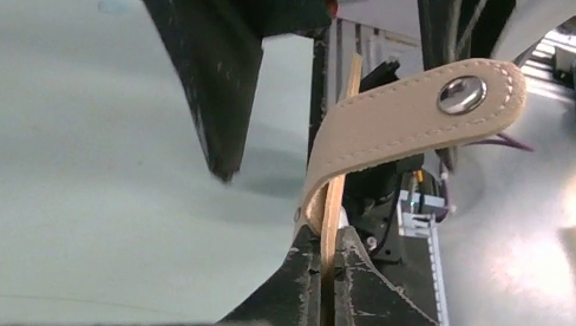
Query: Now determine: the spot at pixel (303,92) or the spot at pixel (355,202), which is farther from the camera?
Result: The spot at pixel (303,92).
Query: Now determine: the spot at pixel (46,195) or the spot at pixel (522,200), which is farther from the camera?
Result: The spot at pixel (522,200).
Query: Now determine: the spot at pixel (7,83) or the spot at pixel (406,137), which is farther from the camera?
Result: The spot at pixel (7,83).
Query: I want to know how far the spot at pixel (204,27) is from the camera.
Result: About 21 centimetres.
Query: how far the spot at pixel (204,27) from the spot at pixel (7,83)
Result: About 44 centimetres.
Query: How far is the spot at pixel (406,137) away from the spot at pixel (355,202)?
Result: About 45 centimetres.
